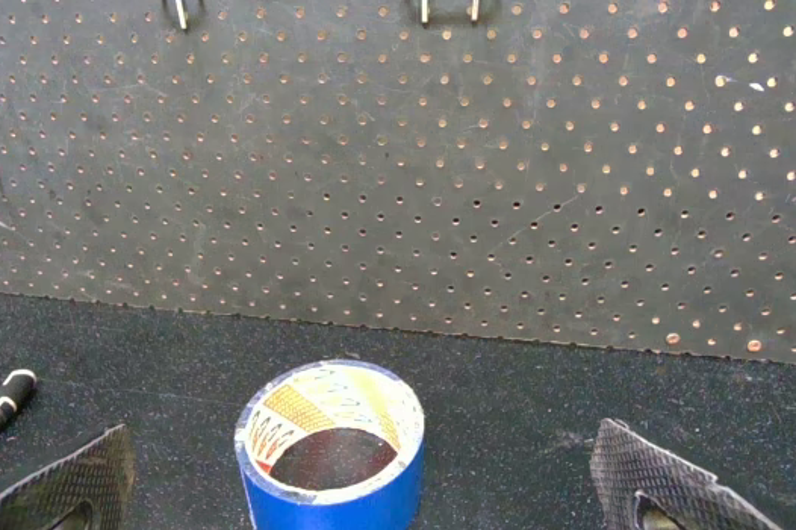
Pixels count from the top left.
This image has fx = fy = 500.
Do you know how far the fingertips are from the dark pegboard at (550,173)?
Roughly 0.261 m
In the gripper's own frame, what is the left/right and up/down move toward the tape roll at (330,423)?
Left: 0.022 m / down: 0.136 m
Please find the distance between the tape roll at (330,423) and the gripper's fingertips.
Roughly 0.195 m
